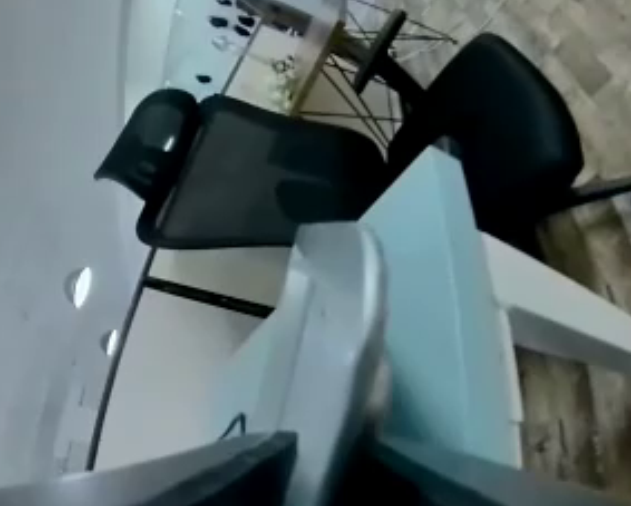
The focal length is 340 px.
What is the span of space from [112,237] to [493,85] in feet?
16.510

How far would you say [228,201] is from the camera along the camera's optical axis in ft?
2.387

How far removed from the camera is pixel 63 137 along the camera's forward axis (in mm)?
2988

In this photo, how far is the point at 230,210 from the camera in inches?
28.20

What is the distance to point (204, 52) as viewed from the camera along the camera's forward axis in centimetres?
427.6

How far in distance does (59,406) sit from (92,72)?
518.7 cm

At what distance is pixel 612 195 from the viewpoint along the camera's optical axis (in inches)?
24.68

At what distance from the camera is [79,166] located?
3334mm

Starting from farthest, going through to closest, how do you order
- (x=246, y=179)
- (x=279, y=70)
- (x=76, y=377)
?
(x=76, y=377) > (x=279, y=70) > (x=246, y=179)

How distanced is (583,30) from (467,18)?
0.904 m

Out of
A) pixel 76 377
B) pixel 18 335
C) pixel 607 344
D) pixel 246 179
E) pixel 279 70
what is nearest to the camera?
pixel 607 344

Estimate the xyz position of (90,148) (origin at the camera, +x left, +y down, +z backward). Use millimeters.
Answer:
(2414, -1137, -3180)

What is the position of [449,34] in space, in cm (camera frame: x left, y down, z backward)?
(-77.7, -129.4, -171.5)

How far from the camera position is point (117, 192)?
3808 mm

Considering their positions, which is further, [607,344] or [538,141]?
[538,141]

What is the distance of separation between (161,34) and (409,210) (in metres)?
4.989

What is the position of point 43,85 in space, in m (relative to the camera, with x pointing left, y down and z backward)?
(2.538, -1.578, -2.495)

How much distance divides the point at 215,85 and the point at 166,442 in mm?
5077

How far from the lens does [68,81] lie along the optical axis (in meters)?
2.523

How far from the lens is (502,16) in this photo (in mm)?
1297

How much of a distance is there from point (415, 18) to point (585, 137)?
2015 millimetres

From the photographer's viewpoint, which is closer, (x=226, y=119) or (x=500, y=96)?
(x=500, y=96)

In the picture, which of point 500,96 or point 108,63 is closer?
point 500,96
